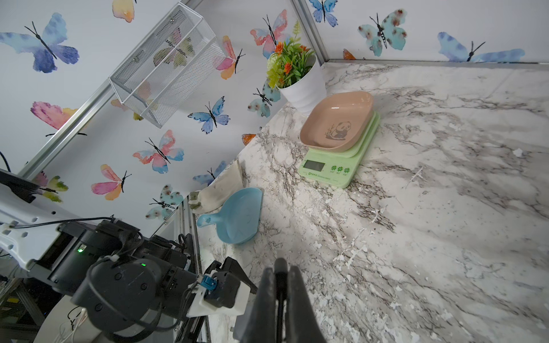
what depth is the spot at pixel (352,67) at
Answer in cm.
It's roughly 59.0 cm from the lens.
Give me the direct distance from the electronic scale located at (332,166) to the spot at pixel (352,67). Answer in cm.
Estimated: 36.4 cm.
Check: the spot at pixel (87,75) nearer than 26 cm to camera?
no
nearer the camera? the spot at pixel (232,58) or the electronic scale located at (332,166)
The closer one is the electronic scale located at (332,166).
How much more depth does the spot at pixel (431,17) have than the spot at pixel (325,315)? Answer in cm.
That's about 10.7 cm.
Give me the depth of the spot at pixel (92,34). Answer in cm.
49.7 cm from the camera.
